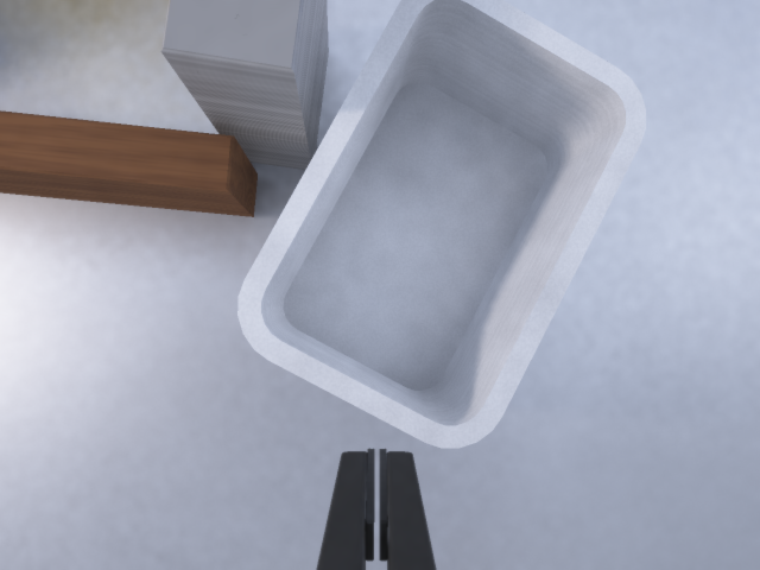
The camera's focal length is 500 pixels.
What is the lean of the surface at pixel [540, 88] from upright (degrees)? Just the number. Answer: 0
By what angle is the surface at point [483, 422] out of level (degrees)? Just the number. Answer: 0
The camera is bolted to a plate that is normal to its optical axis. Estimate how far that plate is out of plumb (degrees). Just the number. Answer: 85
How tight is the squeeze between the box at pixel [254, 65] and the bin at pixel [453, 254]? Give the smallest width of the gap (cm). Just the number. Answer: 0.9
